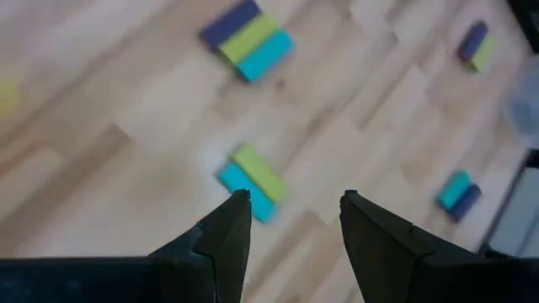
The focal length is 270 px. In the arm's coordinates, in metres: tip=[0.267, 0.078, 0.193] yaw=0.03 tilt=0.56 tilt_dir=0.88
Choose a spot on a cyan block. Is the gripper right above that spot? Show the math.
Cyan block: pixel (237, 181)
Spot straight below the gripper: (211, 182)
Gap right in the image: about 0.025 m
Gap up in the image: about 0.001 m
Image right, in the arm's axes = (cos(yaw), sin(yaw)) = (cos(0.03), sin(0.03)) = (1.000, 0.030)
Image up, in the arm's axes = (-sin(yaw), cos(yaw)) = (-0.030, 1.000)
Move = gap right * image right + gap up * image up = 0.025 * (1.000, 0.030) + 0.001 * (-0.030, 1.000) = (0.025, 0.002) m
Goal = tip + move = (0.267, 0.078) + (0.025, 0.002) = (0.292, 0.080) m
Length of the move = sqrt(0.025^2 + 0.002^2) = 0.025 m
Lined up (within 0.02 m)? 0.025 >= 0.02, so no
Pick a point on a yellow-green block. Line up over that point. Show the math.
Yellow-green block: pixel (244, 41)
Spot straight below the gripper: (211, 182)
Gap right in the image: about 0.031 m
Gap up in the image: about 0.155 m
Image right, in the arm's axes = (cos(yaw), sin(yaw)) = (cos(0.03), sin(0.03)) = (1.000, 0.030)
Image up, in the arm's axes = (-sin(yaw), cos(yaw)) = (-0.030, 1.000)
Move = gap right * image right + gap up * image up = 0.031 * (1.000, 0.030) + 0.155 * (-0.030, 1.000) = (0.026, 0.156) m
Goal = tip + move = (0.267, 0.078) + (0.026, 0.156) = (0.293, 0.234) m
Length of the move = sqrt(0.026^2 + 0.156^2) = 0.158 m
Already lined up (within 0.02 m)? 0.158 >= 0.02, so no
